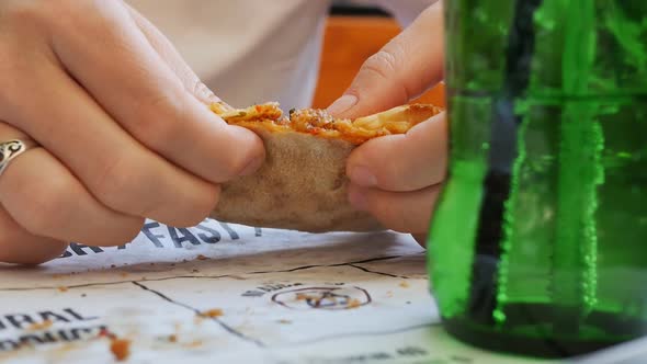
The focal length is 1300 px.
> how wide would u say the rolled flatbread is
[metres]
0.058 meters
